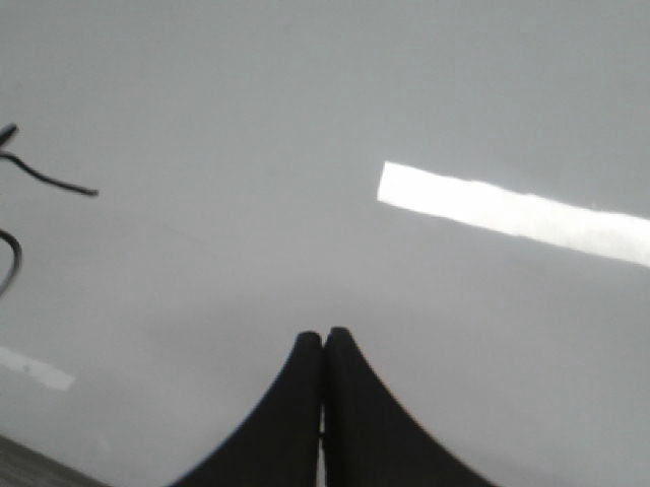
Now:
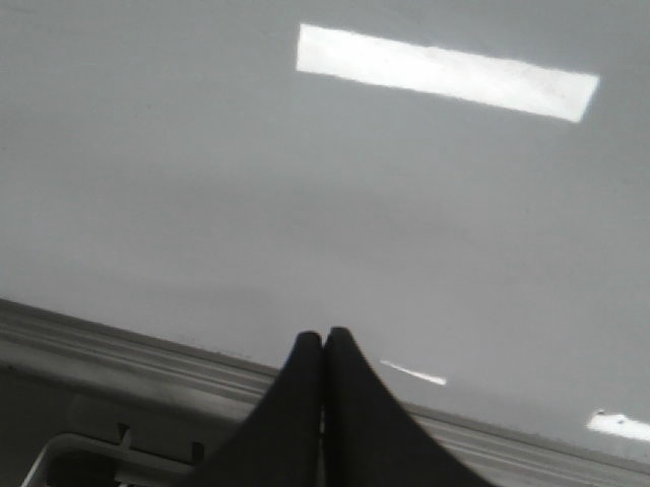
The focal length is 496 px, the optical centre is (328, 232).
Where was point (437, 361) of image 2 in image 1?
out of view
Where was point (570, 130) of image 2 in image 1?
out of view
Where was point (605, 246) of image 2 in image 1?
out of view
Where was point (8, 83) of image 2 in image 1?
[177, 302]
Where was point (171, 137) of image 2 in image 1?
hidden
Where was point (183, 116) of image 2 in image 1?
hidden
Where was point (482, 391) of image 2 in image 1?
out of view
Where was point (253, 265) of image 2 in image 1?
out of view
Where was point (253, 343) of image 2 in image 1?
out of view
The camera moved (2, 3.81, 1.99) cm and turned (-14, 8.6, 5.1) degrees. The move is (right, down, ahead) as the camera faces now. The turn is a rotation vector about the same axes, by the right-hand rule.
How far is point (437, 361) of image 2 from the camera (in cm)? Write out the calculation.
Same point in image 1: out of view, so can't triangulate
Estimated depth ~ 17.4 cm
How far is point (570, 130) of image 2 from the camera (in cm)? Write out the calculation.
Same point in image 1: out of view, so can't triangulate
Estimated depth ~ 17.6 cm
